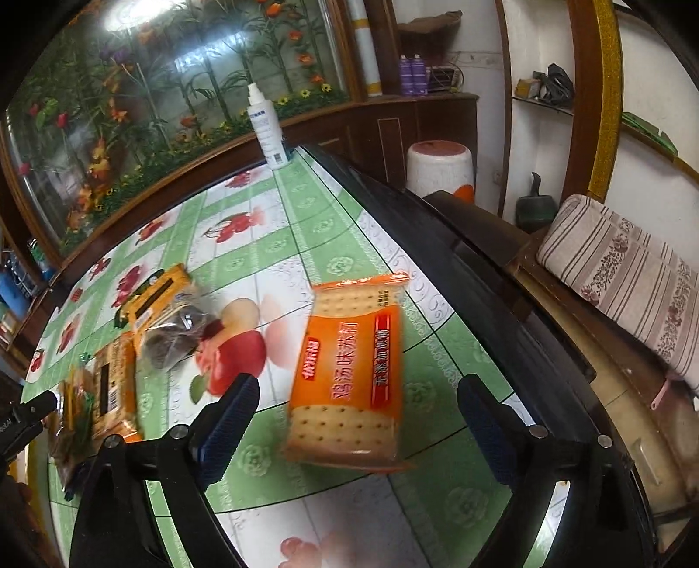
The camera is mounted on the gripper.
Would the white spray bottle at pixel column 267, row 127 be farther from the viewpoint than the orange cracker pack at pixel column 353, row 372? yes
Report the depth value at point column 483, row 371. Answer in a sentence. It's about 5.0 in away.
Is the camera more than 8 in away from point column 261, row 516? no
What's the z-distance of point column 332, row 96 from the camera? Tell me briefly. Estimated at 37.5 in.
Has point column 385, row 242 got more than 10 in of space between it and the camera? no
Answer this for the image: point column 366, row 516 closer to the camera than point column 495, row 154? yes
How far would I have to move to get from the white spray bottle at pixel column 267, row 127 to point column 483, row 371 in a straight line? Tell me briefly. Just about 18.0 in.
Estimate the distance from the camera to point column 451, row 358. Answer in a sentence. I'd say 5.6 in.
